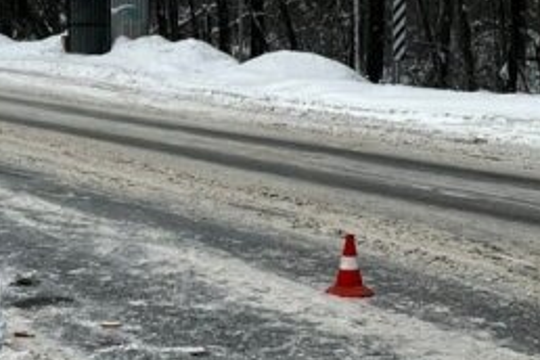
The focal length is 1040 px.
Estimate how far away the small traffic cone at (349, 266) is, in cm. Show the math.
Endpoints: (349, 233), (349, 298)
Actual span ≈ 35.7 cm
Apparent span = 298 - 233 = 65 px
Distance from the camera = focal length × actual span / apparent span = 1040 × 35.7 / 65 = 571.2 cm
